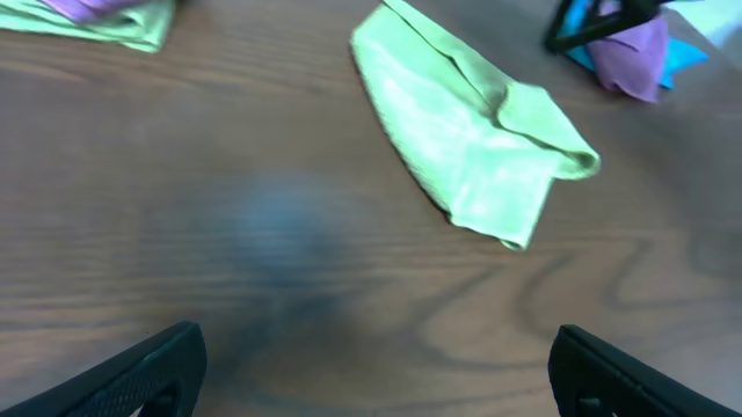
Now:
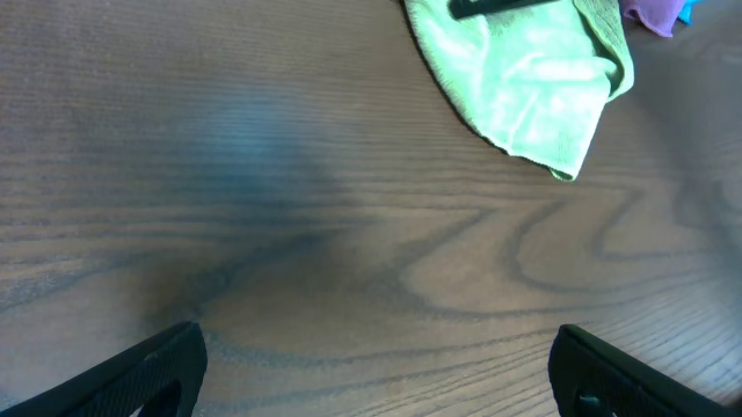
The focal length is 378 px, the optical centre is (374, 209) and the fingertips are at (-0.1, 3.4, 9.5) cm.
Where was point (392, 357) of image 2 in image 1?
[415, 408]
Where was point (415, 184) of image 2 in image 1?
[423, 247]
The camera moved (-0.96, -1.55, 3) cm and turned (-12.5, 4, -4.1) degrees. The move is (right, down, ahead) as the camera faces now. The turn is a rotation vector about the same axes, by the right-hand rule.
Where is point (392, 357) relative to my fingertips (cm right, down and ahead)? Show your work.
Same point in image 1: (415, 408)
Lens distortion: small
Corrected for the turn = (415, 408) rotated by (12.5, -4, 4.1) degrees = (376, 313)
Shift in y = 313 - 357 = -44 px
Pixels from centre = 313 - 209 = 104 px
Depth = (focal length × move down - pixels from centre × move ahead) / shift = (378 × (-1.55) - 104 × 3) / (-44) = (-585.9 - 312) / (-44) = -897.9 / (-44) = 20.4 cm
Right of the camera = (x - centre x) × depth / focal length = (392 - 374) × 20.4 / 378 = 1.0 cm
Down from the camera = (y - centre y) × depth / focal length = (357 - 209) × 20.4 / 378 = 8.0 cm
Offset = (right, down, depth) - fingertips = (1.0, 8.0, 20.4) - (-0.1, 3.4, 9.5) = (1.1, 4.6, 10.9) cm
Between the fingers? no
